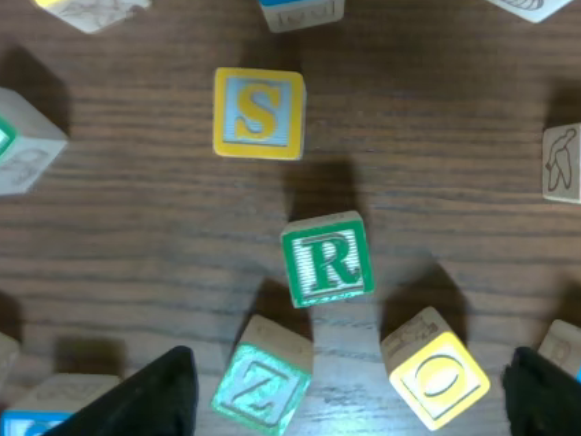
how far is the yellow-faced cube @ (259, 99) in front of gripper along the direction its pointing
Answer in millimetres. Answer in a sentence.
Along the gripper's pointing direction, the yellow-faced cube @ (259, 99) lies ahead of the fingertips by 84 mm.
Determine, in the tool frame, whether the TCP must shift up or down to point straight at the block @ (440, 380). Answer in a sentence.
In gripper coordinates, pointing straight at the block @ (440, 380) requires the gripper to move down.
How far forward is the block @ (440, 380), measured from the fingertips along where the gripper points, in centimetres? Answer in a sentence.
The gripper's remaining advance to be level with the block @ (440, 380) is 5.2 cm.
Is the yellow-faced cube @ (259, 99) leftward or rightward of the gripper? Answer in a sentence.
To reach the yellow-faced cube @ (259, 99), the hand has to go left.
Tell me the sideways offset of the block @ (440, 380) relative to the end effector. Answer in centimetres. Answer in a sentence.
The horizontal offset in the image from the tool tip to the block @ (440, 380) is 3.6 cm to the right.
